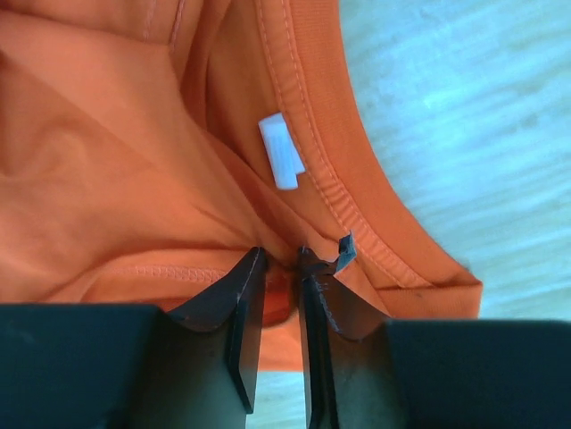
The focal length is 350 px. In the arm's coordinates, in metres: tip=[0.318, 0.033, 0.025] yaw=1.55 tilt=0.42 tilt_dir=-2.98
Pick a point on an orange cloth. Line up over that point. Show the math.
Orange cloth: pixel (137, 188)
Spot straight below the gripper: (280, 256)
Error right in the picture ≈ -0.059 m
Error up in the picture ≈ 0.028 m
Picture right, in the arm's axes = (cos(yaw), sin(yaw)) = (cos(1.55), sin(1.55)) = (0.021, 1.000)
Picture up, in the arm's axes = (-sin(yaw), cos(yaw)) = (-1.000, 0.021)
Move = error right * picture right + error up * picture up = -0.059 * (0.021, 1.000) + 0.028 * (-1.000, 0.021) = (-0.029, -0.058) m
Goal = tip + move = (0.318, 0.033) + (-0.029, -0.058) = (0.289, -0.025) m
Length of the move = sqrt((-0.029)^2 + (-0.058)^2) = 0.065 m
Lined up before moving (within 0.02 m)? 0.065 >= 0.02, so no
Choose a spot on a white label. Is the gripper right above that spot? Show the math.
White label: pixel (286, 163)
Spot straight below the gripper: (280, 256)
Error right in the picture ≈ 0.002 m
Error up in the picture ≈ 0.040 m
Picture right, in the arm's axes = (cos(yaw), sin(yaw)) = (cos(1.55), sin(1.55)) = (0.021, 1.000)
Picture up, in the arm's axes = (-sin(yaw), cos(yaw)) = (-1.000, 0.021)
Move = error right * picture right + error up * picture up = 0.002 * (0.021, 1.000) + 0.040 * (-1.000, 0.021) = (-0.040, 0.003) m
Goal = tip + move = (0.318, 0.033) + (-0.040, 0.003) = (0.278, 0.036) m
Length of the move = sqrt((-0.040)^2 + 0.003^2) = 0.040 m
Lined up (within 0.02 m)? 0.040 >= 0.02, so no
